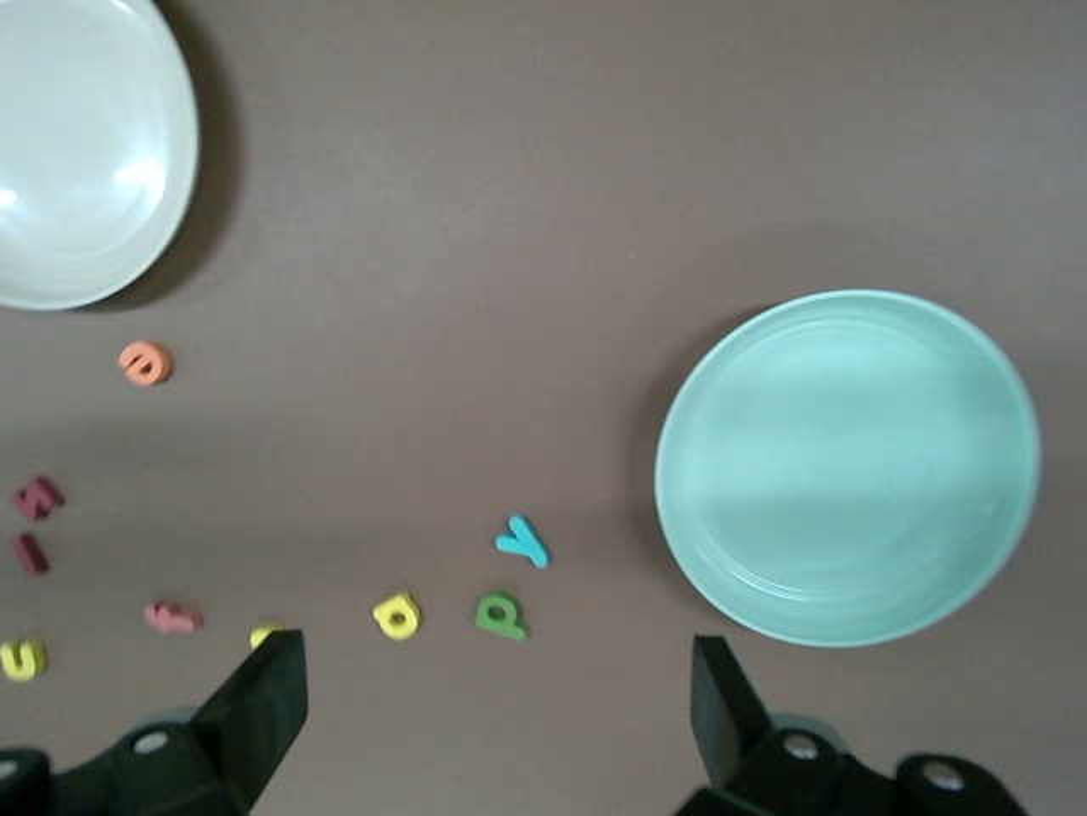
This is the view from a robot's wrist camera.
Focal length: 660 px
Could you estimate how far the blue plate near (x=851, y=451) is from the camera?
around 0.369 m
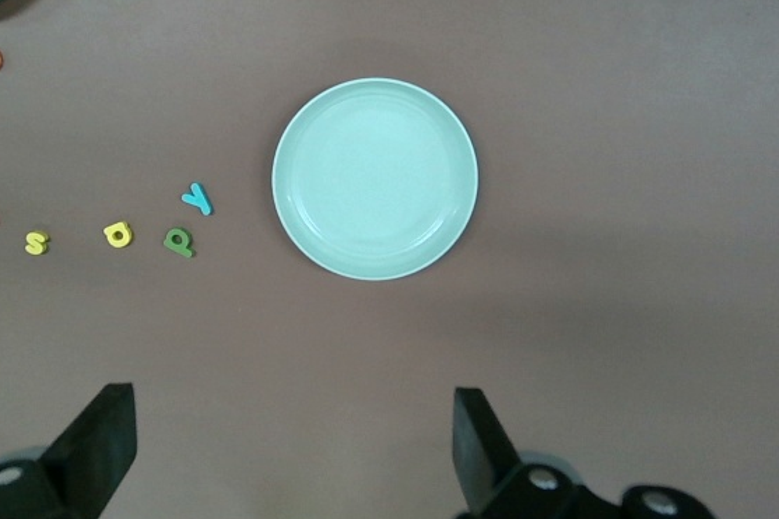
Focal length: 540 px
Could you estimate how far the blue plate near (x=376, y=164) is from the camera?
around 0.542 m
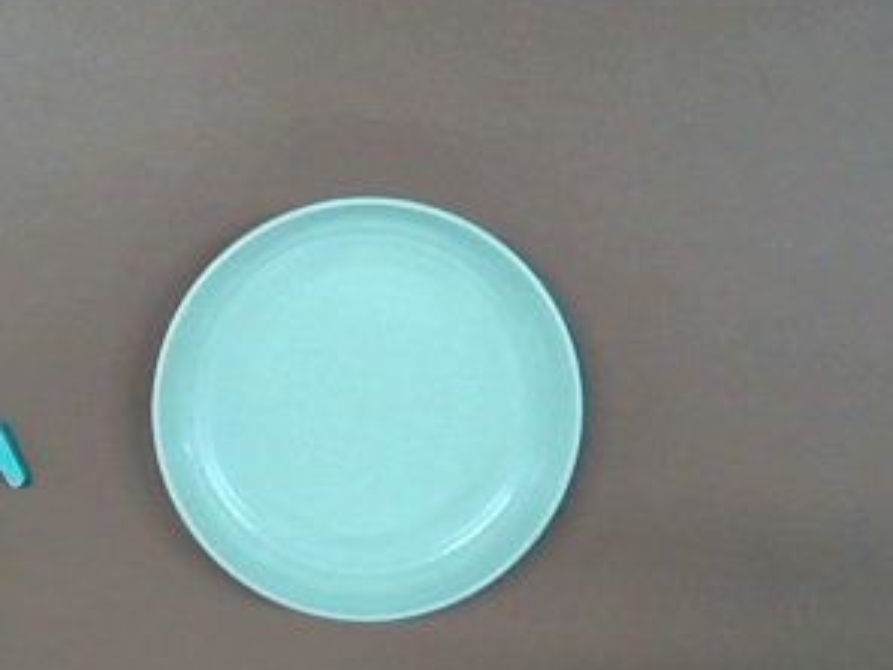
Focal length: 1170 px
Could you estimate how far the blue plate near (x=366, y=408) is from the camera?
around 0.562 m
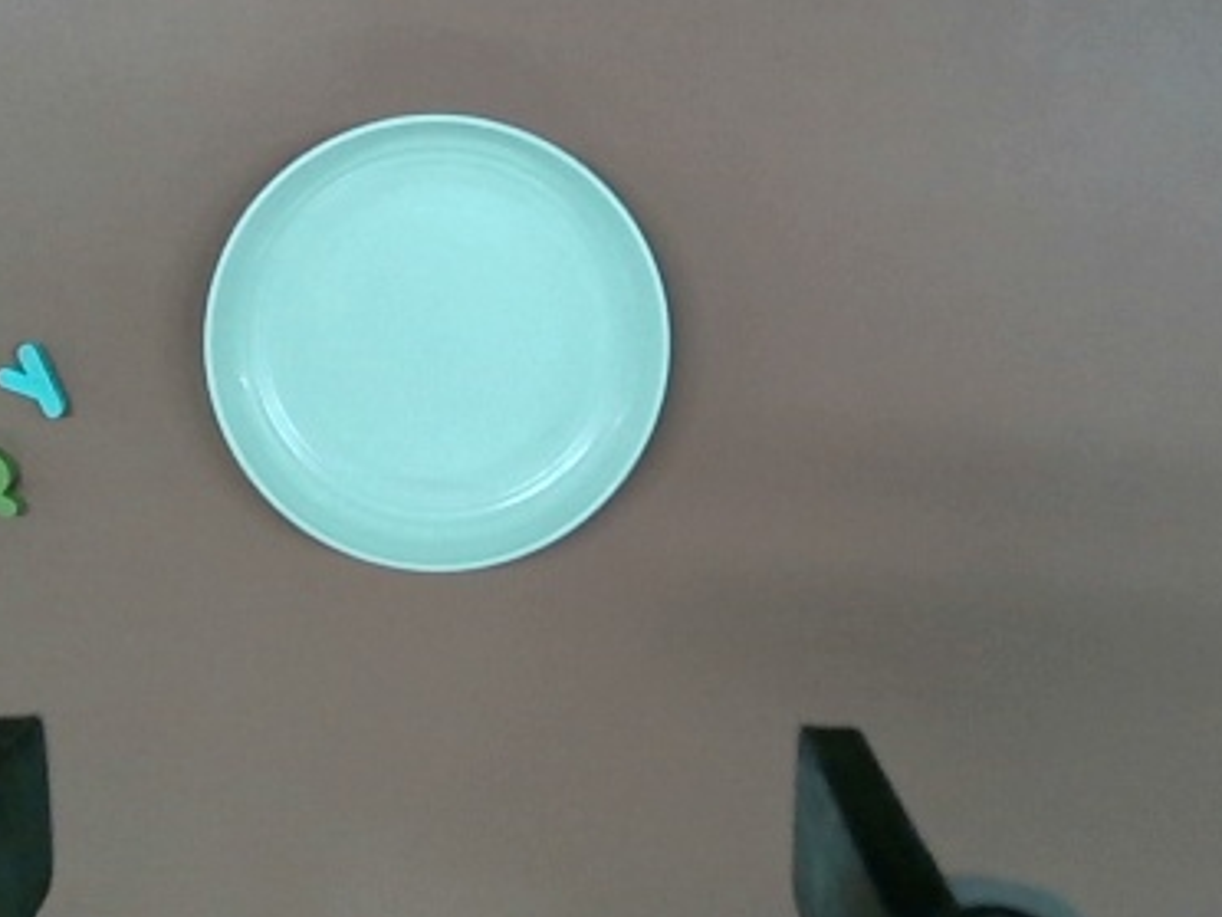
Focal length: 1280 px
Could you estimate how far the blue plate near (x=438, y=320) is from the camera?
around 0.565 m
